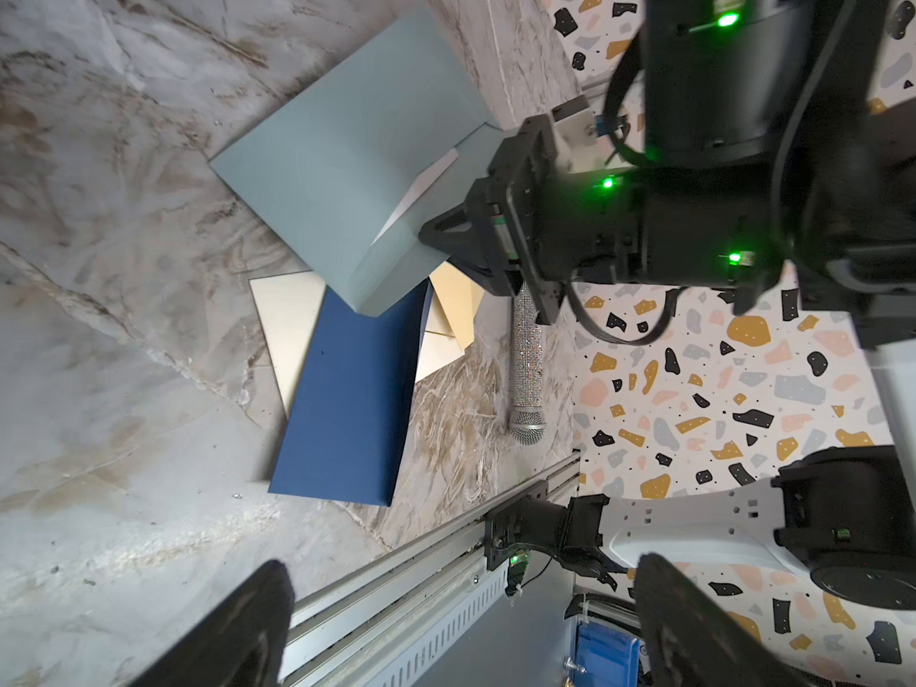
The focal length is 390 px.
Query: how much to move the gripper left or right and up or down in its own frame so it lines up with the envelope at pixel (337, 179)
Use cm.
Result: Left by 8.4 centimetres, up by 7.2 centimetres.
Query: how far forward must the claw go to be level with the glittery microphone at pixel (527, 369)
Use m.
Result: 0.393 metres.
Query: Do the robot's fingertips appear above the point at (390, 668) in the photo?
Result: Yes.
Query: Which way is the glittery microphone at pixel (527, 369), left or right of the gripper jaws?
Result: Right.
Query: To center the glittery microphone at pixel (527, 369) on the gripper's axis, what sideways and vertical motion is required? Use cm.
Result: Right by 8.5 centimetres, down by 15.9 centimetres.
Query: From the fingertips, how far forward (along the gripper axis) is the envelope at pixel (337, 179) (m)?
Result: 0.214 metres.
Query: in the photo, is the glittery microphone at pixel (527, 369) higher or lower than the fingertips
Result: Higher.
